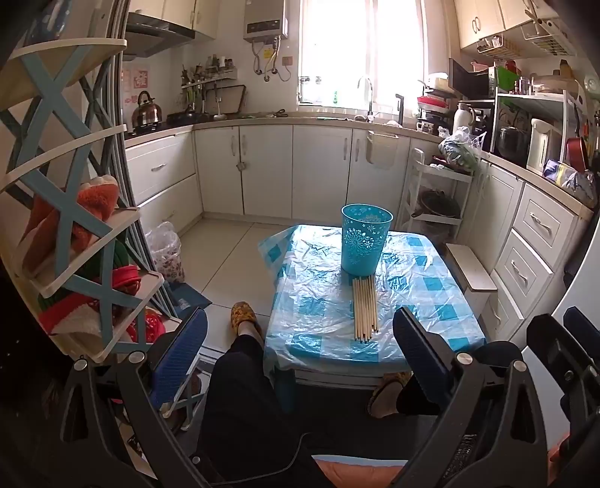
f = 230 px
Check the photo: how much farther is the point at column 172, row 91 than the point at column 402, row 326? Approx. 1.460 m.
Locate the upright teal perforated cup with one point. column 365, row 238
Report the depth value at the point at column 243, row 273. Approx. 1.259 m.
